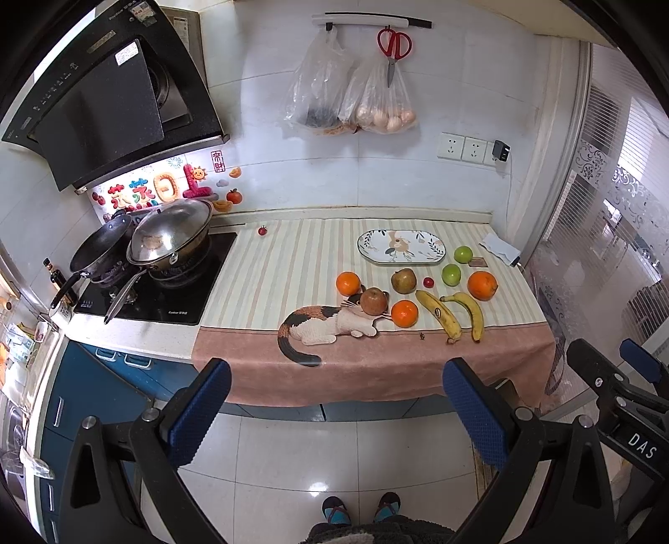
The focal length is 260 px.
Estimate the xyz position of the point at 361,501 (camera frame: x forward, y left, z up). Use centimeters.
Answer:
(85.7, -10.0, -96.1)

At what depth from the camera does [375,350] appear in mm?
548

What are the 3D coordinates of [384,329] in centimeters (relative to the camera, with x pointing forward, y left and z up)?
(58.5, -10.5, -9.9)

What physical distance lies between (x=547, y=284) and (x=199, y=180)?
1.312 metres

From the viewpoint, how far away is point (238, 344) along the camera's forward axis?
0.560 meters

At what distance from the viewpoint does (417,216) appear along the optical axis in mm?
888

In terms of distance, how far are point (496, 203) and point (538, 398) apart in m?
0.753

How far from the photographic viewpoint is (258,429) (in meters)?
1.077

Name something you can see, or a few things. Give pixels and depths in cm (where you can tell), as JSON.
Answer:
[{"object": "brown pear", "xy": [404, 280], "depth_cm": 63.0}, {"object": "reddish apple", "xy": [374, 301], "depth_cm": 58.3}, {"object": "pan", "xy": [98, 249]}, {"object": "small red fruit", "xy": [428, 282], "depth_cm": 66.9}, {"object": "folded cloth", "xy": [500, 247], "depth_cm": 77.0}, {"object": "lidded wok", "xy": [169, 240], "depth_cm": 58.0}]

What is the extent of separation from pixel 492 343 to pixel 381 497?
0.894 meters

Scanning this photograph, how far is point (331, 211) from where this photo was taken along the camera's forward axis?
0.880m

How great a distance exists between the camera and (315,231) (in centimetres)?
85.1

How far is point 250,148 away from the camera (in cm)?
70.0

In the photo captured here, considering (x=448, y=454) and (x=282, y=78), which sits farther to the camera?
(x=448, y=454)

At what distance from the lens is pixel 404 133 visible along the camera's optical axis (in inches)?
26.38

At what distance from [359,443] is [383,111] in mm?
1288

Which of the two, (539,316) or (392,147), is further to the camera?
(392,147)
